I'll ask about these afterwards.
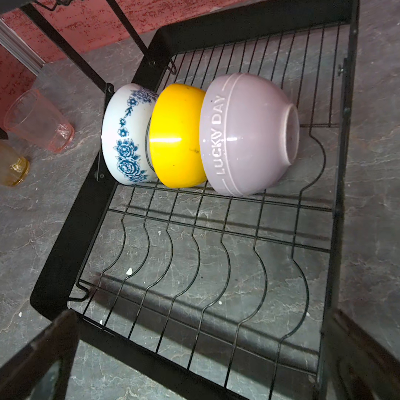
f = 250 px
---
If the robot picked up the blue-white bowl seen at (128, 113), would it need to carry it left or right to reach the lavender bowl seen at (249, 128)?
right

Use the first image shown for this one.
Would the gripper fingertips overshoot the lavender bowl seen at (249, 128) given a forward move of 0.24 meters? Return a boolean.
true

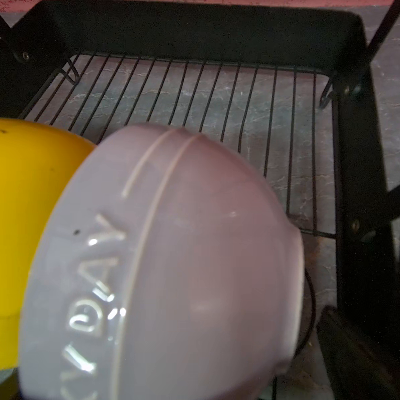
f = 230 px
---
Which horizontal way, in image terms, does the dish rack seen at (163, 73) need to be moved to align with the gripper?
right

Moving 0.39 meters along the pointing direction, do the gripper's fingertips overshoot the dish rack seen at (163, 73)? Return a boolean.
true

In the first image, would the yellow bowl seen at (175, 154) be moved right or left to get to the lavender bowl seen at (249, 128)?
right

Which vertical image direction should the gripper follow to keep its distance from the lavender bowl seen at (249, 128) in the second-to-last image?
down

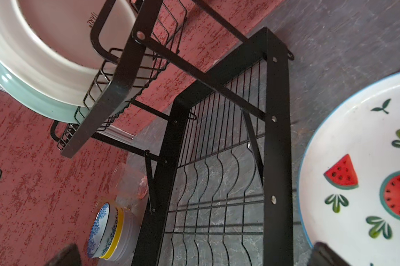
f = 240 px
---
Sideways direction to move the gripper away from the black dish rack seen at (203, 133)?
left

